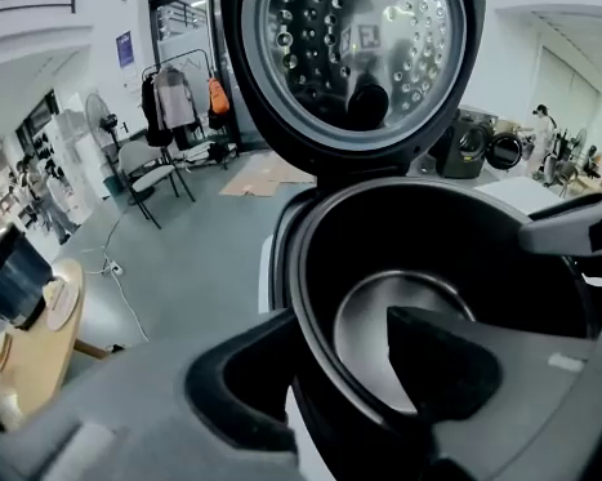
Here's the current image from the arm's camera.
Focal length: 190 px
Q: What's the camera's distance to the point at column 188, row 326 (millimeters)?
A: 1136mm
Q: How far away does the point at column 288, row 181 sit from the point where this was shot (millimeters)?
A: 2078mm
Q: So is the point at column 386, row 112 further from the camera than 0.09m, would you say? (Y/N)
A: Y
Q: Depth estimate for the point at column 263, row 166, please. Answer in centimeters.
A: 237.8cm
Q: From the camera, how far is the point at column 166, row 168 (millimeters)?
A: 1747mm
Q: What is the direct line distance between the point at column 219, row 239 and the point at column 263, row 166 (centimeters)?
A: 121.0cm
